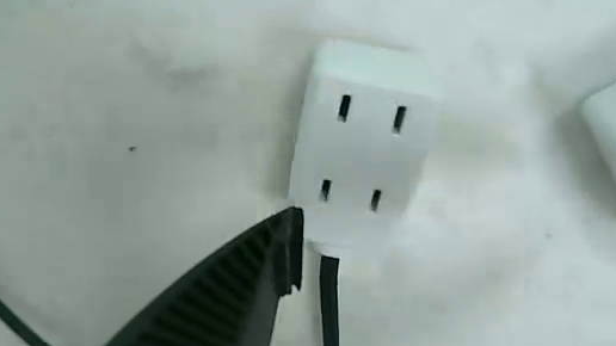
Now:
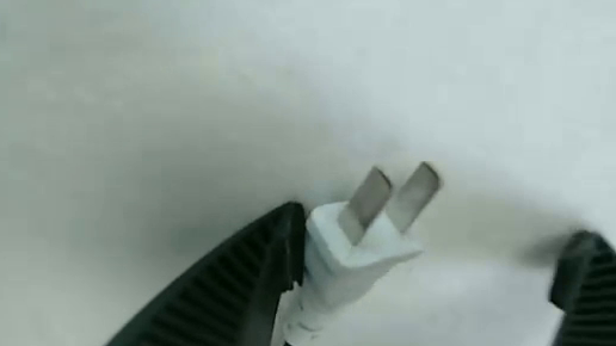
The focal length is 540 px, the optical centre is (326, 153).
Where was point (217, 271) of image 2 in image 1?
on the gripper
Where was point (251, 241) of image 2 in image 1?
on the gripper
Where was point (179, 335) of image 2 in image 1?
on the gripper
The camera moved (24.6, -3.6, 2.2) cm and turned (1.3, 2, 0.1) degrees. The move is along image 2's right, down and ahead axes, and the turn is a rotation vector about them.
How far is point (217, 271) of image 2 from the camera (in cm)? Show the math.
In image 1: it moves with the camera, so can't triangulate
Depth by eye ≈ 10.4 cm
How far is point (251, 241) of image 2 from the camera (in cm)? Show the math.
In image 1: it moves with the camera, so can't triangulate
Depth by eye ≈ 11.2 cm
